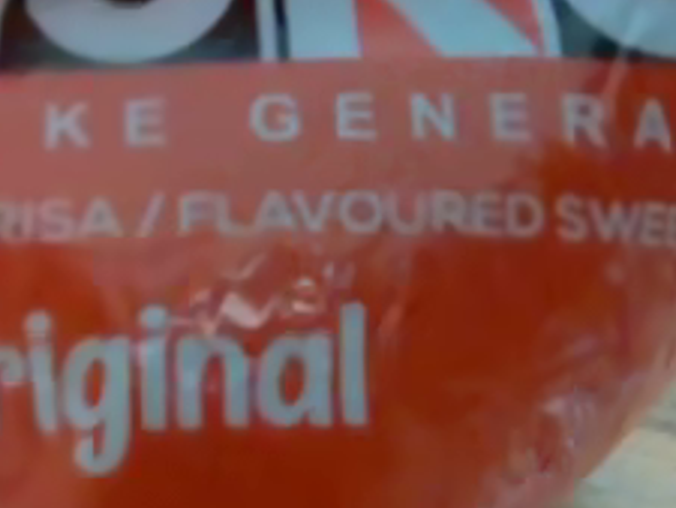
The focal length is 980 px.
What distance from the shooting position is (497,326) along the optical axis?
2.94 inches

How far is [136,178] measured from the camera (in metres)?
0.07

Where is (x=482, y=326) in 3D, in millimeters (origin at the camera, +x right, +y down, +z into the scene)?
(10, 5, 74)

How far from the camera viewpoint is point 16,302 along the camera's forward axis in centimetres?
6.9

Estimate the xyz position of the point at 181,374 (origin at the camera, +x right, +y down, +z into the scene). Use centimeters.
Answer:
(-1.1, 0.9, 7.0)

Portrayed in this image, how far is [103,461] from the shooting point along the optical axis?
6.9 cm

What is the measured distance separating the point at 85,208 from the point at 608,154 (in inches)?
1.56

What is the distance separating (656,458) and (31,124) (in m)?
0.09

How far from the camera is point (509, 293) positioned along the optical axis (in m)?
0.07

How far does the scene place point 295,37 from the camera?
0.07m

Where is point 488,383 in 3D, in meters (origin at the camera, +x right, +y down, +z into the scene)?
(0.011, 0.010, 0.075)

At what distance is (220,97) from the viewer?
0.07 m

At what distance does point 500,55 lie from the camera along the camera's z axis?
7.7cm

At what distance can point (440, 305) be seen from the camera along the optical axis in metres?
0.07

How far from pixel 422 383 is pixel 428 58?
24 millimetres

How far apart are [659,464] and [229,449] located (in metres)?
0.07

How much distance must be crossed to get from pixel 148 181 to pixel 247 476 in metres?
0.02
